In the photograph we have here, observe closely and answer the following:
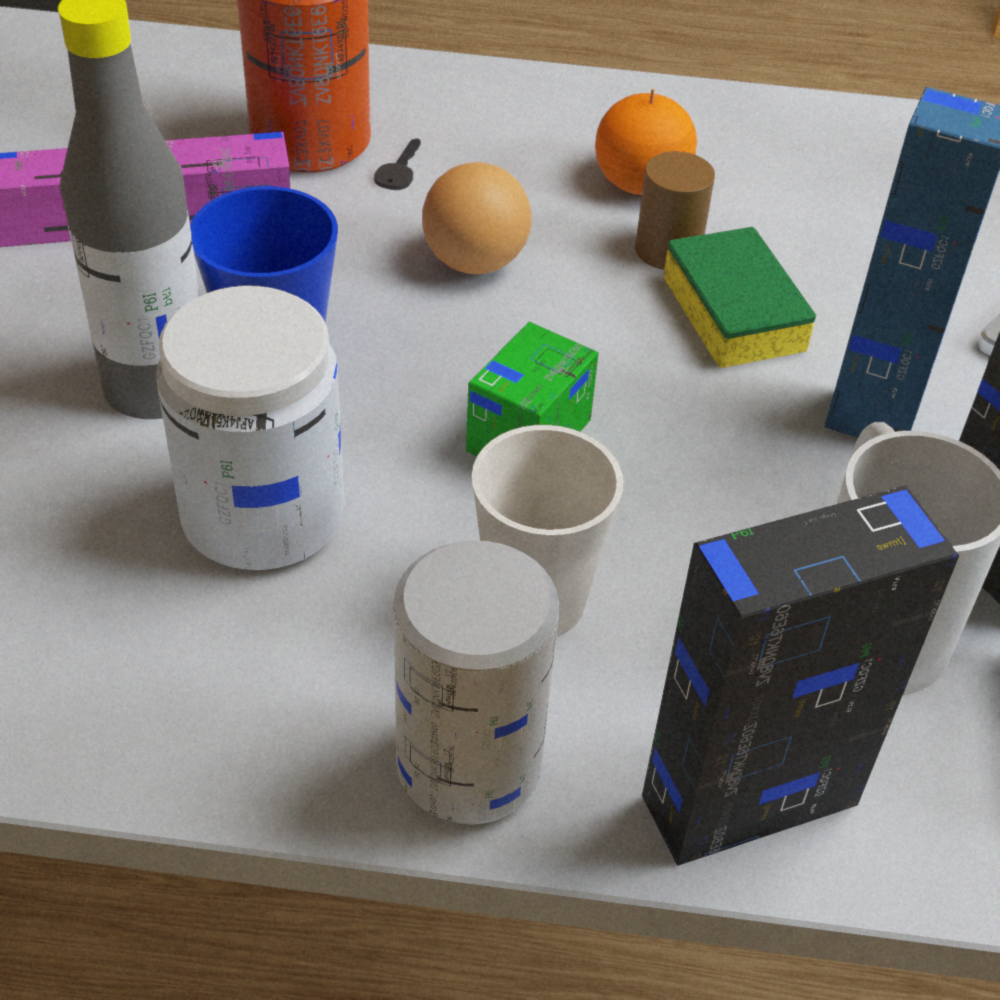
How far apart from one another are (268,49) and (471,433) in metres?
0.296

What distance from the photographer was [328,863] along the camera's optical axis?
2.134 feet

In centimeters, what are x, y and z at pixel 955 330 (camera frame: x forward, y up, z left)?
(91.0, 10.3, -27.6)

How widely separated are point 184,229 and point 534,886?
1.213 feet

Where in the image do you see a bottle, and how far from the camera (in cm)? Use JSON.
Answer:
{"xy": [122, 208], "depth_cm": 72.7}

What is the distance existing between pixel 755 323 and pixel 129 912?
3.400 ft

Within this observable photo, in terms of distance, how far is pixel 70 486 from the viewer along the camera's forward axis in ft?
2.601

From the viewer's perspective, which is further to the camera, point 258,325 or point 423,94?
point 423,94

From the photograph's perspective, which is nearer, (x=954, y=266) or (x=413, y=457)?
(x=954, y=266)

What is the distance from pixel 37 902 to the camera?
1575mm

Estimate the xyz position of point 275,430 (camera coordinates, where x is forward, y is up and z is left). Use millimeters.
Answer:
(685, 32, 102)

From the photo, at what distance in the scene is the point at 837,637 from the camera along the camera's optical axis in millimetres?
562

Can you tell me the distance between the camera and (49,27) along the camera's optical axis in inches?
43.40

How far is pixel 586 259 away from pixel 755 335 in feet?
0.437

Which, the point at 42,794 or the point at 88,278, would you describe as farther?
the point at 88,278

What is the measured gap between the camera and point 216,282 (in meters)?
0.804

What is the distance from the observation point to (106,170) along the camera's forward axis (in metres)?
0.718

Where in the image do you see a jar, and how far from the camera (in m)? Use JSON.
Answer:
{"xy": [252, 426], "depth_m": 0.681}

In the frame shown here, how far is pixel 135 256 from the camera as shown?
29.45 inches
